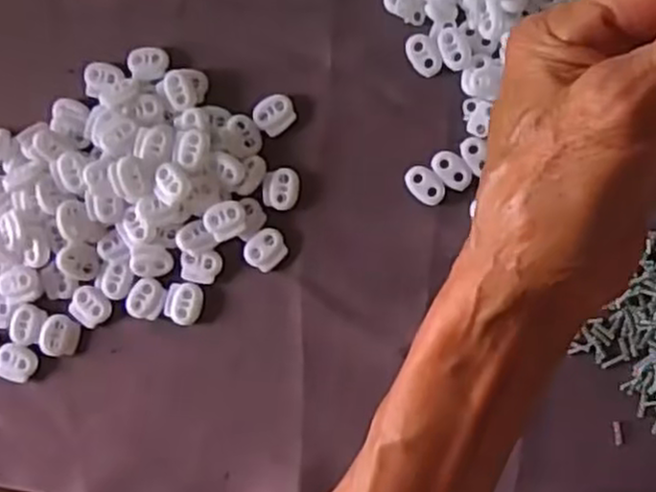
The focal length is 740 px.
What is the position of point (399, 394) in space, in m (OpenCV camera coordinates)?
(0.023, 0.049, 0.240)

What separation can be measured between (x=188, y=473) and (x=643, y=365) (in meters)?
0.24

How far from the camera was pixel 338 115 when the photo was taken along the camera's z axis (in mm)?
396

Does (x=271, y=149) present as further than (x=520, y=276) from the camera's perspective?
Yes

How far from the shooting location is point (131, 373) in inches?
15.99

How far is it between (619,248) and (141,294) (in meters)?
0.27

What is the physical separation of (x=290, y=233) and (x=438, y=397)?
180 millimetres

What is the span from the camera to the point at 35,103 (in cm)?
42.0

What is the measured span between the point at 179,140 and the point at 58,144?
6.7 cm

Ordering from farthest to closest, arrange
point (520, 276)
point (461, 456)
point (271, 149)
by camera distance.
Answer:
point (271, 149), point (461, 456), point (520, 276)

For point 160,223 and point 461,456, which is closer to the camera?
point 461,456

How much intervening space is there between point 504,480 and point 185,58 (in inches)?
11.08

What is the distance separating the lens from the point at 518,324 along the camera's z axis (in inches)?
8.61

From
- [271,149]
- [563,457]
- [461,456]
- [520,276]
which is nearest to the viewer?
[520,276]

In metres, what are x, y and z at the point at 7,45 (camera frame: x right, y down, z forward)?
(-0.176, -0.111, 0.427)

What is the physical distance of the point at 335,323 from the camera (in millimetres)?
392

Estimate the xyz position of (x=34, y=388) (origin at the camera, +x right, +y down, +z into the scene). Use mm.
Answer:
(-159, 78, 419)

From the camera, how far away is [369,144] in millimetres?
395

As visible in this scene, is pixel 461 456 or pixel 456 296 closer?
pixel 456 296

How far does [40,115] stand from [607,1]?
31.7 cm

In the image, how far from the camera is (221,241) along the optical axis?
1.294 feet

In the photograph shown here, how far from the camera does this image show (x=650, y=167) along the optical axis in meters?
0.20

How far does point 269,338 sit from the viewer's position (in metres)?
0.40
